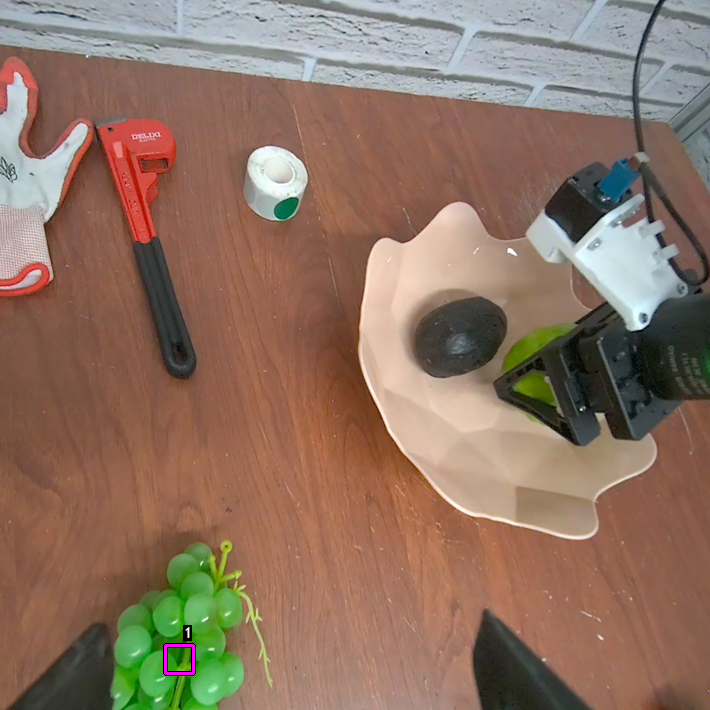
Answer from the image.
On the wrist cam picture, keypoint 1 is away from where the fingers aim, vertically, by thirteen centimetres down.
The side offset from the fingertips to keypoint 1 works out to six centimetres to the left.
